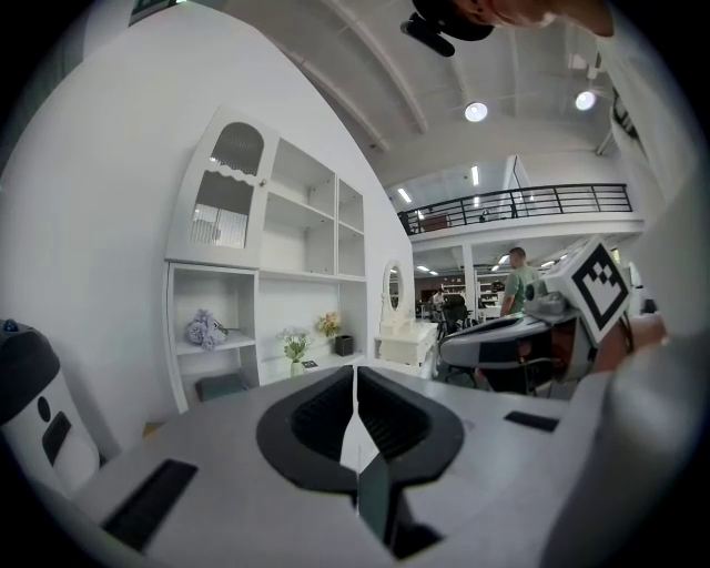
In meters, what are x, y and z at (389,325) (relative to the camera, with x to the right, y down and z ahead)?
(0.365, 0.442, 1.699)

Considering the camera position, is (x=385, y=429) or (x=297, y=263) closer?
(x=385, y=429)

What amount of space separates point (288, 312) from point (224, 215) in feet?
1.983

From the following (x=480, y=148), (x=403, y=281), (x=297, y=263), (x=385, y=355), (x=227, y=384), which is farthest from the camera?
(x=480, y=148)

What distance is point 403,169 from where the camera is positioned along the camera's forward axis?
436.7cm

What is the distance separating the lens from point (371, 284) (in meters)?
1.627

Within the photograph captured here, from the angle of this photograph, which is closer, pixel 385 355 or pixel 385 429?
pixel 385 429

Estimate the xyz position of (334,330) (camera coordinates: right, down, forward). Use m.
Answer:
(-0.133, 0.303, 1.058)

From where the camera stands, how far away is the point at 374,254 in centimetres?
173.3

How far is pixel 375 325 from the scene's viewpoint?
165.5 cm

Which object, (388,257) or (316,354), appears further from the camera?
(388,257)

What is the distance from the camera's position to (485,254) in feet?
14.235

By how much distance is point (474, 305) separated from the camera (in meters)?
3.442

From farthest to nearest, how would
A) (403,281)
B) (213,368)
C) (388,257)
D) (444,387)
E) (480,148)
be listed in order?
(480,148) → (403,281) → (388,257) → (213,368) → (444,387)

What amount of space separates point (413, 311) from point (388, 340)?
44.69 inches

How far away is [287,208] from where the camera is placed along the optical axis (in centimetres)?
72.3

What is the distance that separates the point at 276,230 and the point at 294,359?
2.230 feet

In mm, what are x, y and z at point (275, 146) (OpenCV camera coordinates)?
(-351, -606, 578)

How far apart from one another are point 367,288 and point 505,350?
1.003 meters

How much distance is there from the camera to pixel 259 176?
529 mm

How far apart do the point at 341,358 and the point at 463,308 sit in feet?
6.743

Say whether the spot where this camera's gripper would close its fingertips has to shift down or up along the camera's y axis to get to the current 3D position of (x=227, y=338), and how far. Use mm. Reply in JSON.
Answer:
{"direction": "down", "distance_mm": 145}

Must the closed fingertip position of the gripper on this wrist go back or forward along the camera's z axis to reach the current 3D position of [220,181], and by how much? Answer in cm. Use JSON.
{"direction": "forward", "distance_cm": 30.9}

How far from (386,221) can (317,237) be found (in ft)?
4.651

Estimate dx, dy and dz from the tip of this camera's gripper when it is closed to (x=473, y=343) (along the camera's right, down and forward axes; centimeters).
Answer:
(10.0, 0.1, 2.0)

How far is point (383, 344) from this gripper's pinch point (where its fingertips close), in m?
1.612

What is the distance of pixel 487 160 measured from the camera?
319.9cm
